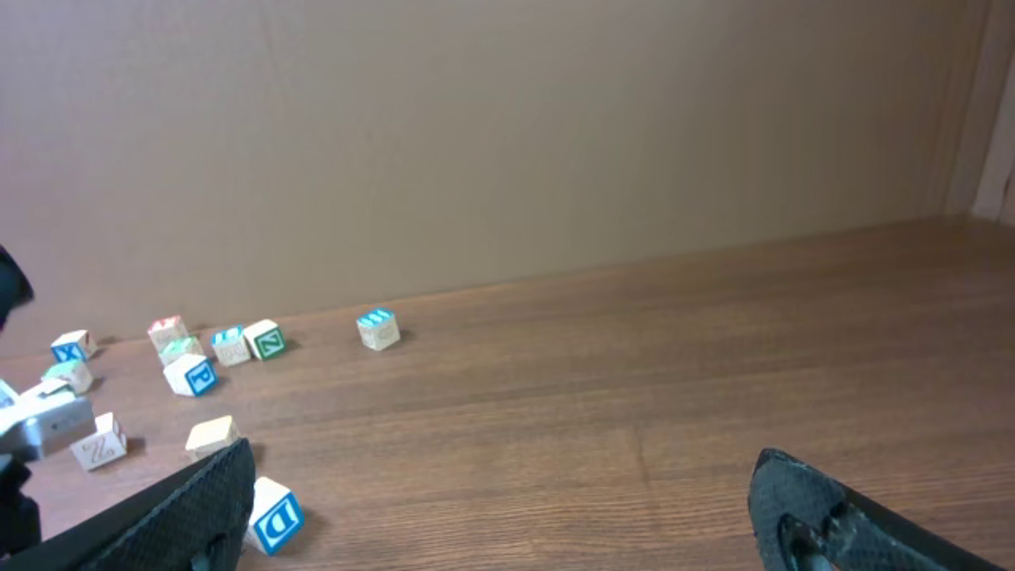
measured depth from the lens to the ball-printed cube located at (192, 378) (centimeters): 50.1
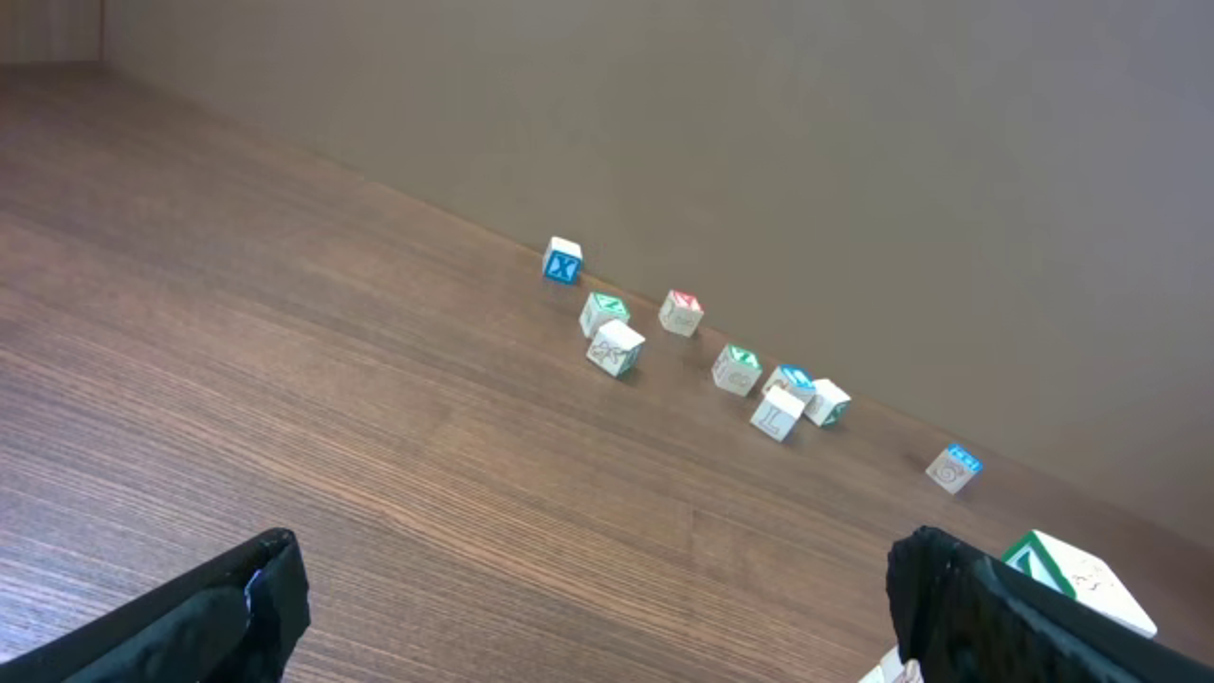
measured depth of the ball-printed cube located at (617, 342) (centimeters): 47.5
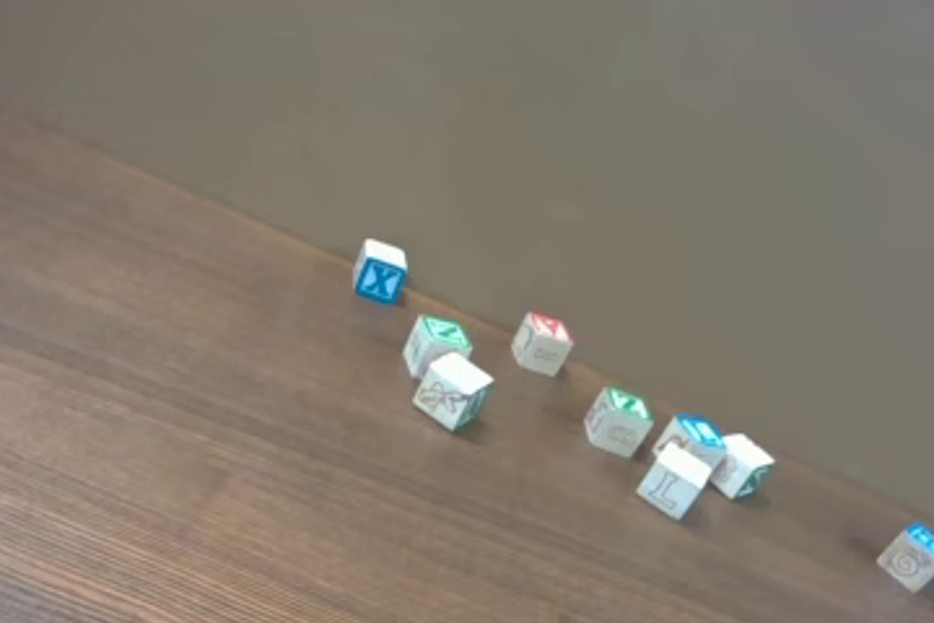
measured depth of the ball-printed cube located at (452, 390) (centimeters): 47.4
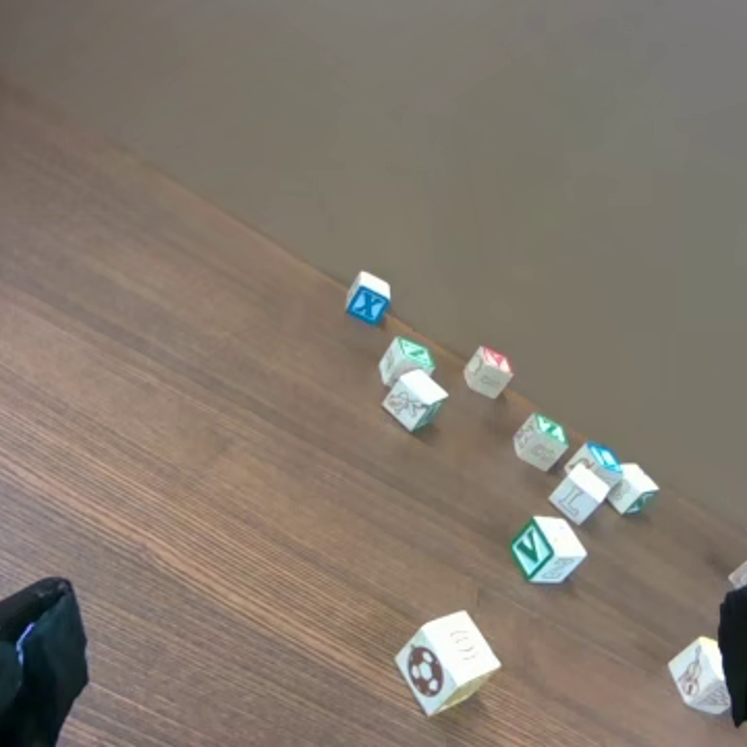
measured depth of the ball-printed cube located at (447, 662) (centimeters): 29.2
